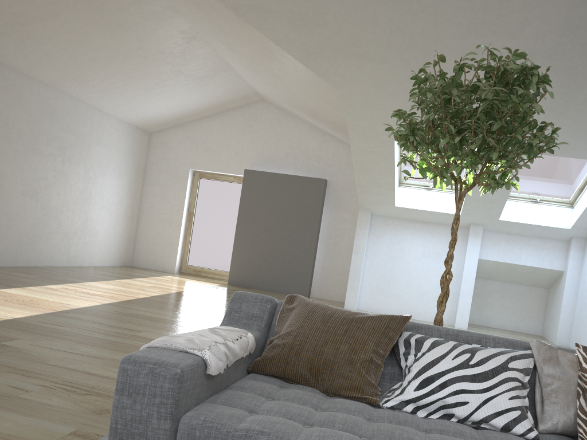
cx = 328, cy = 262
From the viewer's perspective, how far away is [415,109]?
19.5ft

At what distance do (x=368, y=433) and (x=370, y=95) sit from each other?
5.01m

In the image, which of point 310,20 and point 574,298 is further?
point 574,298

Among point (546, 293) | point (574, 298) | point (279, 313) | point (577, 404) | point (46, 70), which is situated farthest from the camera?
point (546, 293)

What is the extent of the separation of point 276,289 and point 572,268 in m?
5.11

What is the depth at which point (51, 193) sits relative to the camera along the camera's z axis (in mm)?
8057

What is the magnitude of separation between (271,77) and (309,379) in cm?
636

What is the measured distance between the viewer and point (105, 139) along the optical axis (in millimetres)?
9128

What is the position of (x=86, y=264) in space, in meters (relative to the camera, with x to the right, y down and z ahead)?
(-4.36, 0.05, 9.15)

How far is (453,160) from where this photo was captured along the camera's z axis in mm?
2322

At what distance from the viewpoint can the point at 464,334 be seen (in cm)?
211

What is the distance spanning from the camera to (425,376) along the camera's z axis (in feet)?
5.96

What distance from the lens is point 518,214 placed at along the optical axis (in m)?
7.93

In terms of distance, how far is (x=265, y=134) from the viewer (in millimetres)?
10012

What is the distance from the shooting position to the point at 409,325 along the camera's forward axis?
2.14 metres

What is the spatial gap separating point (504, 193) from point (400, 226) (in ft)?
6.42

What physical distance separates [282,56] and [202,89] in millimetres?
3673

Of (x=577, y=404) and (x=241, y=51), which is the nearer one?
(x=577, y=404)

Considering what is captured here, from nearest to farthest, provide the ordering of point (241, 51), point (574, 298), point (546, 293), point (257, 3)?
point (257, 3) < point (241, 51) < point (574, 298) < point (546, 293)

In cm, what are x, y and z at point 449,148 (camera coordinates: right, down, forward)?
(64, -61, 271)

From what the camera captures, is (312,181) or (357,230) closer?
(357,230)

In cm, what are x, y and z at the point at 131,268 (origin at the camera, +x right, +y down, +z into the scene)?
(-386, 13, 997)

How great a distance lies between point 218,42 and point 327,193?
3.54 m
